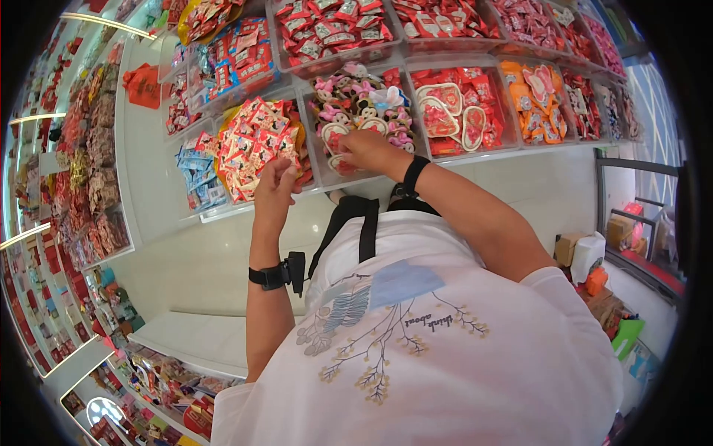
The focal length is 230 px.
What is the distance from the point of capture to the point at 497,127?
1.479ft

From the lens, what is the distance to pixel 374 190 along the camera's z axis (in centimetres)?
154.3

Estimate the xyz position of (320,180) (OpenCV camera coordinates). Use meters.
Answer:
(-0.051, -0.090, 0.498)

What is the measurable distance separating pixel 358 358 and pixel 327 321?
0.061 m

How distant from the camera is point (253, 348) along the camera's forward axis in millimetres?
323

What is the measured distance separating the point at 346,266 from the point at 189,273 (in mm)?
2221

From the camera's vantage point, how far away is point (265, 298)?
0.338 meters

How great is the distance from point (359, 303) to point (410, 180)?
0.216 m

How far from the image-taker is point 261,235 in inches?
13.53

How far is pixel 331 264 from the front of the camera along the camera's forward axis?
1.201 ft

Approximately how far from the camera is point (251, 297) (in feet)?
1.117

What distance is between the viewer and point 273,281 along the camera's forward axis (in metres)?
0.350

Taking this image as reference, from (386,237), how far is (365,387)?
235 millimetres

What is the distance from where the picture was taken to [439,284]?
0.186 metres

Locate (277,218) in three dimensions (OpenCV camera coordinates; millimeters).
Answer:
(-105, -4, 356)

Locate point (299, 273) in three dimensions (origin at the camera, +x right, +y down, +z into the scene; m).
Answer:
(-0.076, 0.091, 0.384)
